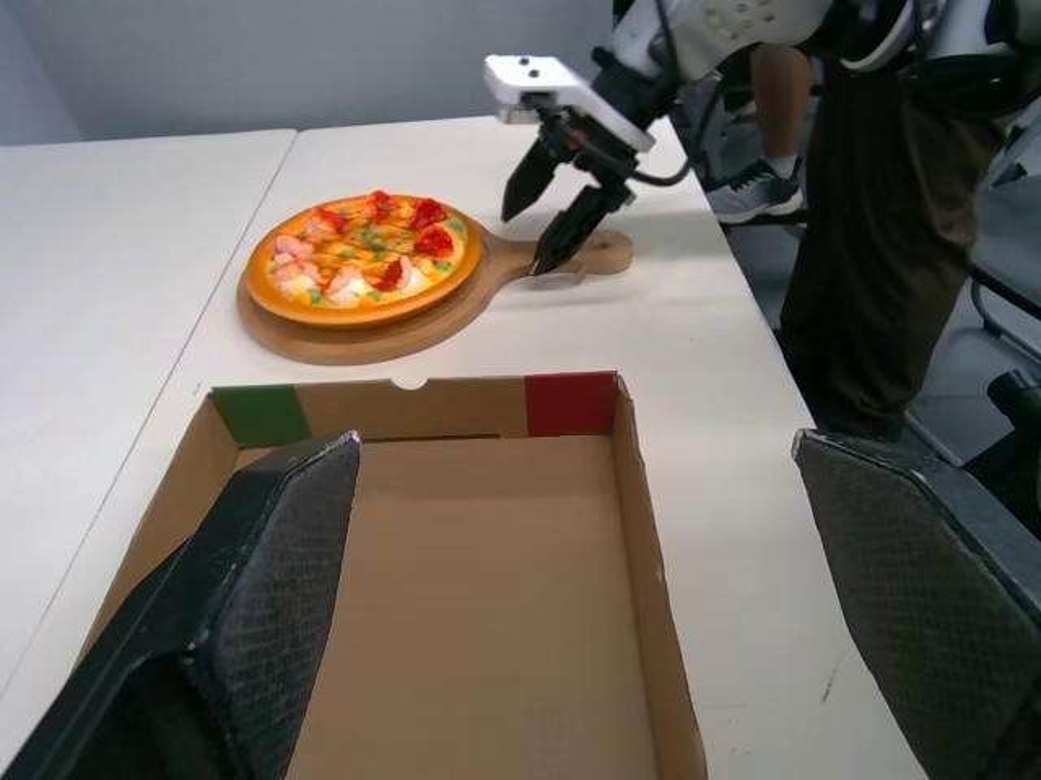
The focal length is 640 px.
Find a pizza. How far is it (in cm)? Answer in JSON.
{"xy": [355, 259], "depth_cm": 44.4}
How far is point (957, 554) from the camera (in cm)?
6.5
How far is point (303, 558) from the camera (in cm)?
7.5
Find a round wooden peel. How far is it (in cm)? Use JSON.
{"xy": [301, 342], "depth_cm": 41.6}
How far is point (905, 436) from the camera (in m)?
1.111
